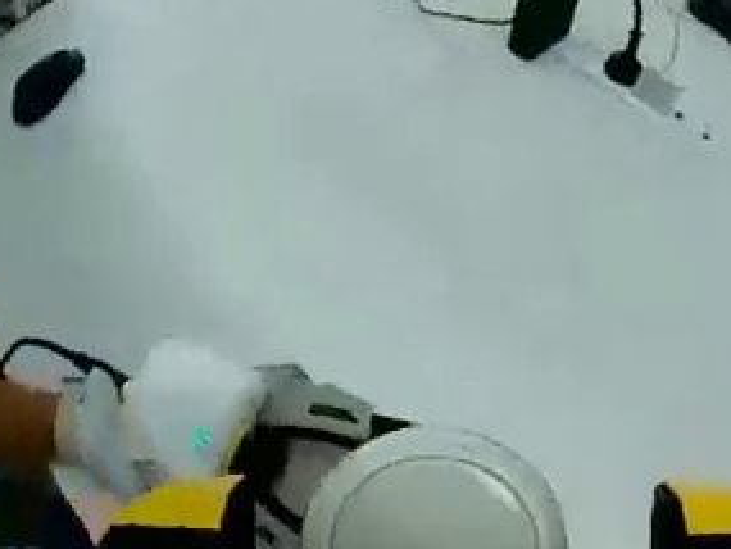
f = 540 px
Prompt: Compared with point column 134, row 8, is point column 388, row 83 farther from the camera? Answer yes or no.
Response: No.

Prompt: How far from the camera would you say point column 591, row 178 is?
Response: It's about 40.5 centimetres away.

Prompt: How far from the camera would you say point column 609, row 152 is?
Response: It's about 41.5 centimetres away.

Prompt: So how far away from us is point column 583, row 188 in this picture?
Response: Roughly 40.2 centimetres from the viewpoint.

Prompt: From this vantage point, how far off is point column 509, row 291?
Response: 37.0 centimetres or so.

